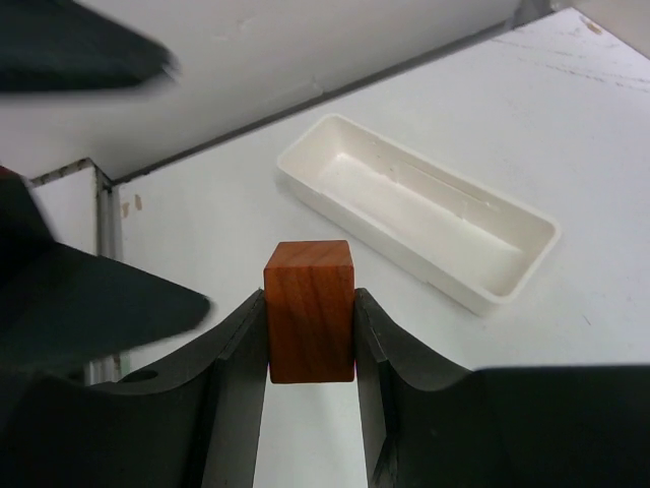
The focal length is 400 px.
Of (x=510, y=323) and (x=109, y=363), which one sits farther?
(x=109, y=363)

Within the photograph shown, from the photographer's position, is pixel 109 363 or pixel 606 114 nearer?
pixel 109 363

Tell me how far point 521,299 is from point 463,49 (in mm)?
392

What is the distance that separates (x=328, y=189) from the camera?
18.91 inches

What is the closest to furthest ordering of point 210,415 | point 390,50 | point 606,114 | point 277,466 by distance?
point 210,415
point 277,466
point 606,114
point 390,50

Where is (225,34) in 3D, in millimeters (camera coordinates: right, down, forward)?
(-137, -287, 538)

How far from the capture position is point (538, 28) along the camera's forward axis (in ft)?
1.859

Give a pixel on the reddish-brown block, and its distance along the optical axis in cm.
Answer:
(310, 325), 13.6 cm

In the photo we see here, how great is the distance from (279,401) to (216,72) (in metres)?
0.461

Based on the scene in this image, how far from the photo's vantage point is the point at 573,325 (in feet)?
1.150

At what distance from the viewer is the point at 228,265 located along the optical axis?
45.3 cm

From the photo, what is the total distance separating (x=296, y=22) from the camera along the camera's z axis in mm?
560

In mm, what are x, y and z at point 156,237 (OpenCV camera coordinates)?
(-211, -12, 497)

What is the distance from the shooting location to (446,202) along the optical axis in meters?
0.422

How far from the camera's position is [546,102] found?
0.491 metres

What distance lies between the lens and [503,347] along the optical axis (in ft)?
1.156

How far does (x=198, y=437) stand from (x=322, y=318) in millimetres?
72

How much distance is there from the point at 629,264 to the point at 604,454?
0.427 m
